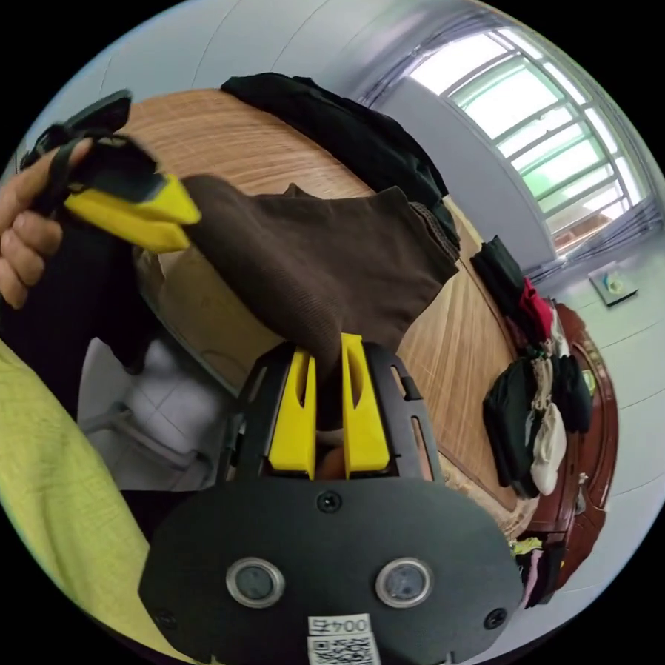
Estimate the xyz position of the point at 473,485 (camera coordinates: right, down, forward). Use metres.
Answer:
(0.358, 0.378, 0.349)

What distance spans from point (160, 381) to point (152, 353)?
110mm

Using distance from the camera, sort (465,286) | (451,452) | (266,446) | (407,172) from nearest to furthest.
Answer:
1. (266,446)
2. (451,452)
3. (407,172)
4. (465,286)

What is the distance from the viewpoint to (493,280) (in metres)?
0.805

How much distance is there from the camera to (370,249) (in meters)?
0.351

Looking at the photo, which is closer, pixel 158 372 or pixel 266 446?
pixel 266 446

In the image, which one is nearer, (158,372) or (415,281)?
(415,281)

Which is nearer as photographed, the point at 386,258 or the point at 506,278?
the point at 386,258

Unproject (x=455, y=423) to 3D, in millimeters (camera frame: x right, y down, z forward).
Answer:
(265, 191, 366)

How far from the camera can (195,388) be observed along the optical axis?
24.87 inches

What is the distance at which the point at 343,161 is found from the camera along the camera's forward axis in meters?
0.505

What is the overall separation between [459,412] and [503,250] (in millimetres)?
1008

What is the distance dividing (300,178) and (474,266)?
87.2 centimetres

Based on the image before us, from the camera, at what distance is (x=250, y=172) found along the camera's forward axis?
311mm

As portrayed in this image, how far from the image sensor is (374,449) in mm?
61

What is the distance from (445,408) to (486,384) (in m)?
0.289

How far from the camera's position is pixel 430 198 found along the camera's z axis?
0.561m

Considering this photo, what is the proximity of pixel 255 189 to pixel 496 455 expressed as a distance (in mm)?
890

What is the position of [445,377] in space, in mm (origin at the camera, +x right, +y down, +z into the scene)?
(245, 94, 396)

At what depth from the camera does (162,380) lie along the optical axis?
57.8cm

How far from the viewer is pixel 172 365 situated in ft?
2.021

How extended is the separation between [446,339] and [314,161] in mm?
573

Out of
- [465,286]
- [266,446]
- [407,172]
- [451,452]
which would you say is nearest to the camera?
[266,446]
